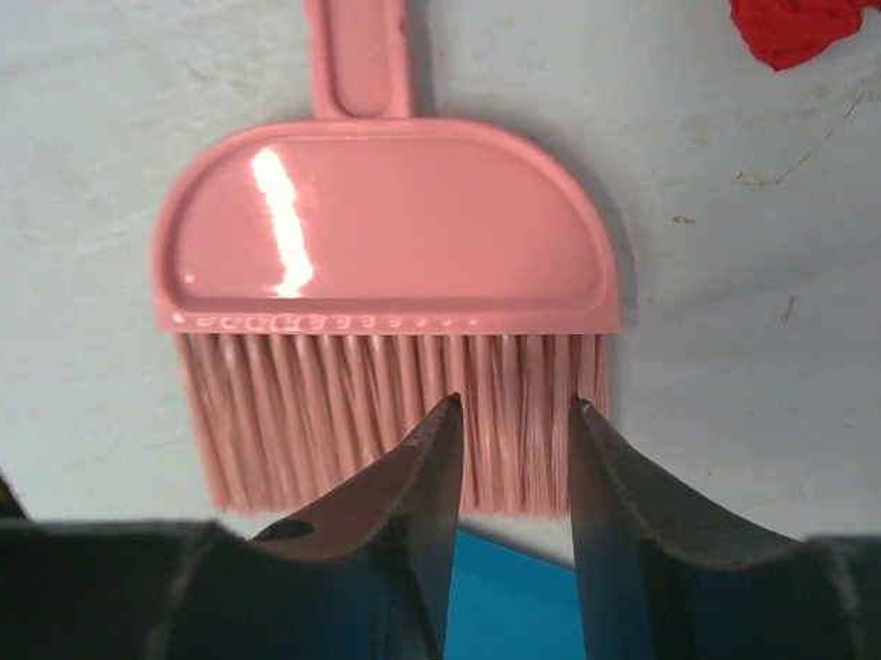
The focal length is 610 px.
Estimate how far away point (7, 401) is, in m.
0.182
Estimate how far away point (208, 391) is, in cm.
16.9
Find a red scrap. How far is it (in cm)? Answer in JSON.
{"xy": [792, 29], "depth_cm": 11.5}
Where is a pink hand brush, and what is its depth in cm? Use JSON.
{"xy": [384, 269], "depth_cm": 15.6}
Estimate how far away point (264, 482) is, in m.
0.181
